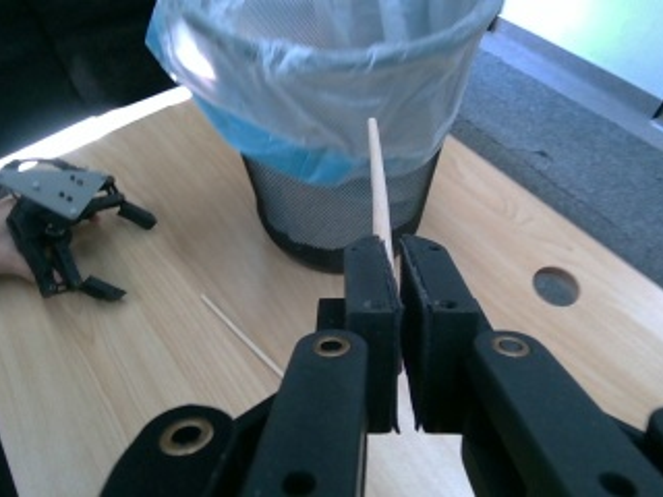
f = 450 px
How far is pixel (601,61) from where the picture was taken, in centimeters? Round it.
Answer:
154
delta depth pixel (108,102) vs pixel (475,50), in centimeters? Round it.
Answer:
106
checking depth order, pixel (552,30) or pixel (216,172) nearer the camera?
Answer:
pixel (216,172)
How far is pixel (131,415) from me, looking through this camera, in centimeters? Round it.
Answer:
42
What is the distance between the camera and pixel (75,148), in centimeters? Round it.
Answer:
64
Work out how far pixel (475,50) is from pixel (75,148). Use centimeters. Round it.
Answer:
56
